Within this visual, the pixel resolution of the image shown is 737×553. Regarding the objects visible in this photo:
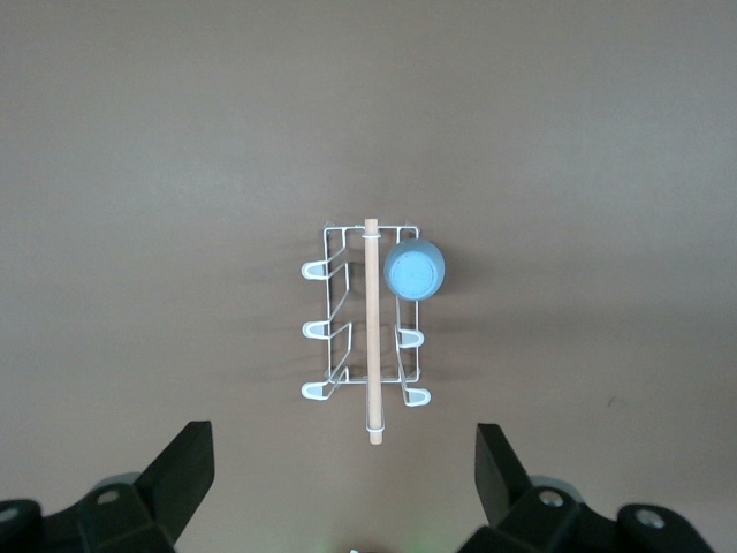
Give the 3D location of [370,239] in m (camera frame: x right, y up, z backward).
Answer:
(-0.002, 0.044, -0.462)

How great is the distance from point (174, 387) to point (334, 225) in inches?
13.64

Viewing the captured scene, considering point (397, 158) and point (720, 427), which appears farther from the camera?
point (720, 427)

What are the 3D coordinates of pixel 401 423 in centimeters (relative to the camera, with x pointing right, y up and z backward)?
(4.4, -21.6, -67.9)

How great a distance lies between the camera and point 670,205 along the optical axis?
626 mm

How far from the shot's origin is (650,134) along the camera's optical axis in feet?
2.007

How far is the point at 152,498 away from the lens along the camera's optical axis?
0.113 meters

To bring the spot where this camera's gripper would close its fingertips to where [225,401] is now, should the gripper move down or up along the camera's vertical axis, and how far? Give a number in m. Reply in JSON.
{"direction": "down", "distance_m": 0.120}

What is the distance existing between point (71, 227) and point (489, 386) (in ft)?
2.145

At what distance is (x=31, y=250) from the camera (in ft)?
2.107

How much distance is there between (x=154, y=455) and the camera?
27.17 inches

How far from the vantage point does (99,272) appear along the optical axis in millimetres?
647

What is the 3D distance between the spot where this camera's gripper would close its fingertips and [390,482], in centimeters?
58.7

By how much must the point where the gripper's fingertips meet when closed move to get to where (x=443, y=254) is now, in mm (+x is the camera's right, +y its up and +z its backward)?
(113, 101, -476)

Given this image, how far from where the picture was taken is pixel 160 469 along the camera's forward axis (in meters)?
0.118

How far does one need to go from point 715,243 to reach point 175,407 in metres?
0.831

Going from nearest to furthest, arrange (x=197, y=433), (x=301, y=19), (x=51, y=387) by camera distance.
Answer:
(x=197, y=433)
(x=301, y=19)
(x=51, y=387)

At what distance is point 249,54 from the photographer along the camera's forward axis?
602 millimetres

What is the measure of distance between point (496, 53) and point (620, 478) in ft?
2.159

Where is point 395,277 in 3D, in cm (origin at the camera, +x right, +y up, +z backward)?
(2.6, 0.5, -48.9)

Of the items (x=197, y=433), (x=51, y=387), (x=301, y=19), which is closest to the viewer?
(x=197, y=433)

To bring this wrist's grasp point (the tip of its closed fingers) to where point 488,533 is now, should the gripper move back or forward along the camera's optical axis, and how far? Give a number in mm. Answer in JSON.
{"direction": "back", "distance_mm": 78}

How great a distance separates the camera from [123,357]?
667 mm

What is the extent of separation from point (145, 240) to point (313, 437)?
0.383 m

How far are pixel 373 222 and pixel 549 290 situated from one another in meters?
0.323

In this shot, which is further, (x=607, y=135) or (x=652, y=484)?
(x=652, y=484)

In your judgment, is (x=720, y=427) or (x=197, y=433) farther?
(x=720, y=427)
